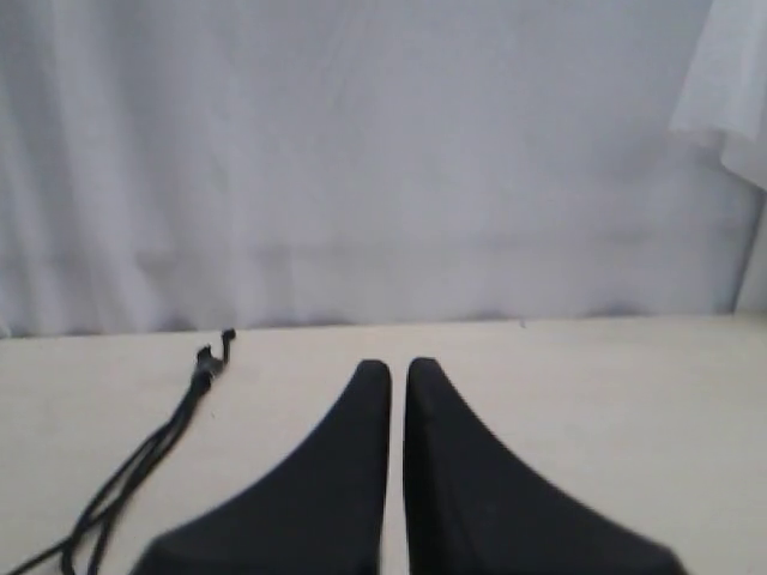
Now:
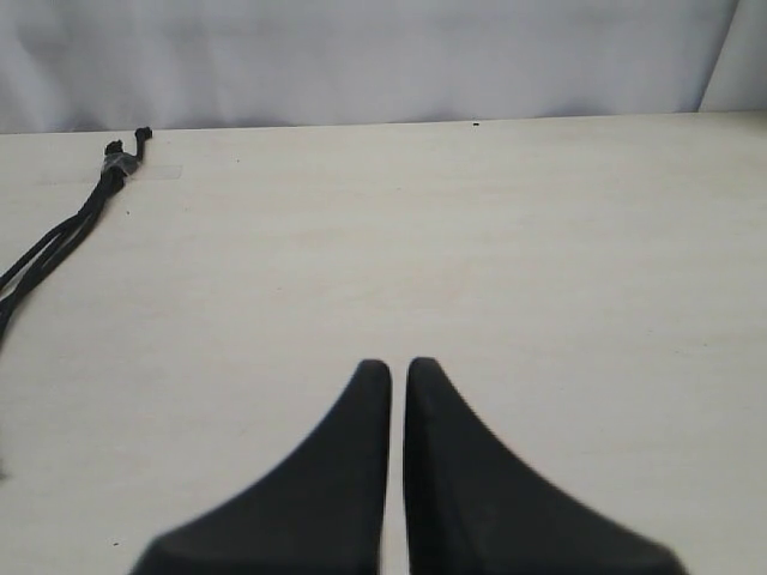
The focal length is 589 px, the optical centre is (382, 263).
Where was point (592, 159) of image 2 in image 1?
[633, 364]
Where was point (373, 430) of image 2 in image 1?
on the gripper
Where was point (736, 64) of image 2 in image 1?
[764, 272]
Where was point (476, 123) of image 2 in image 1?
[522, 323]
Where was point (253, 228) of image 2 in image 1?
hidden
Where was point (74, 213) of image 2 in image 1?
[168, 420]
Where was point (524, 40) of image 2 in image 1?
[561, 253]
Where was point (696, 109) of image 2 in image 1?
[732, 310]
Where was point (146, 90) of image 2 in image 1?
[234, 297]
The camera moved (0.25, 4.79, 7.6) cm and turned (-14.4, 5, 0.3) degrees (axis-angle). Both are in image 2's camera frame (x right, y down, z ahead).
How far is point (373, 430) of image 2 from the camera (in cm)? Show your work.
Match in image 1: it moves with the camera, so can't triangulate
Estimated depth ~ 8.6 cm
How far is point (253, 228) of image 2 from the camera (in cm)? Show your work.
Match in image 1: hidden, so can't triangulate
Estimated depth ~ 51.0 cm
